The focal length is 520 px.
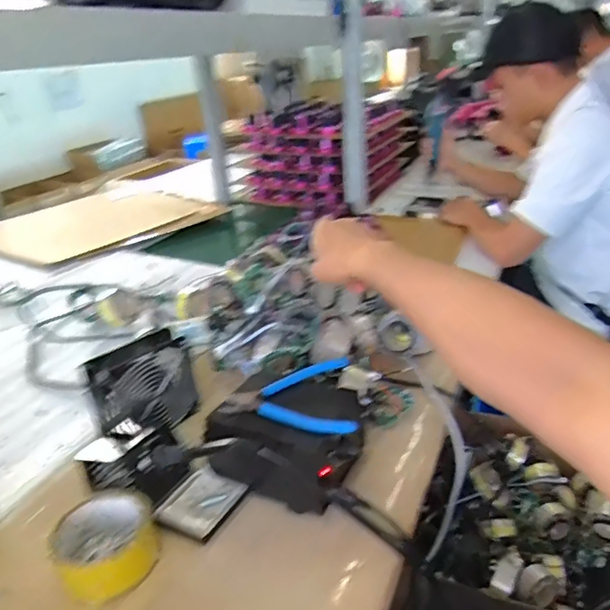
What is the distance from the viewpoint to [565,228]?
1073mm

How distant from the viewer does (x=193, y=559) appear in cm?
51.3

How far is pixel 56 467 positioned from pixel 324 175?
1167 millimetres

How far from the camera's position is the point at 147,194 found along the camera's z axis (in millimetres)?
1686

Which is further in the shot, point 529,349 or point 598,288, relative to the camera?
point 598,288

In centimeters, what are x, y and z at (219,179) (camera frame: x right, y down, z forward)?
(-25.6, -38.7, 163.6)

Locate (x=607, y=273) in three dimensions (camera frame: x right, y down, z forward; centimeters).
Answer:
(66.9, -6.8, 109.9)

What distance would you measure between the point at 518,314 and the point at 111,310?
0.714m

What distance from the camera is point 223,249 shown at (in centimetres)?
169.5

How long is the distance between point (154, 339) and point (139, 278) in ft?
1.545

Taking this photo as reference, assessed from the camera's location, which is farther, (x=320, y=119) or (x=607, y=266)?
(x=320, y=119)

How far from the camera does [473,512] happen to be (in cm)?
99.9

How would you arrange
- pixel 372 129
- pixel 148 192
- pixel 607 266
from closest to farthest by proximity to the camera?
pixel 607 266 < pixel 372 129 < pixel 148 192

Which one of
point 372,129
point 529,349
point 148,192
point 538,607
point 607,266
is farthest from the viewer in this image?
point 148,192

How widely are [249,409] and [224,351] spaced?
18.1 centimetres

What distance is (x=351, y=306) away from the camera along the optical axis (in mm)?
762

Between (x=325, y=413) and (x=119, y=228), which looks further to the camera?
(x=119, y=228)

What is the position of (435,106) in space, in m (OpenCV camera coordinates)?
(0.359, -0.541, 1.401)

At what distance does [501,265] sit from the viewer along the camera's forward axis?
1119mm

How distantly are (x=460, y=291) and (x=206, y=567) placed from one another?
0.355m

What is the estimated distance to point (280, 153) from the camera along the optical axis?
158.4 centimetres

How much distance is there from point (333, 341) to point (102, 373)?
28.5 cm

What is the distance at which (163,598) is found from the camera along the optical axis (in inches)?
19.03
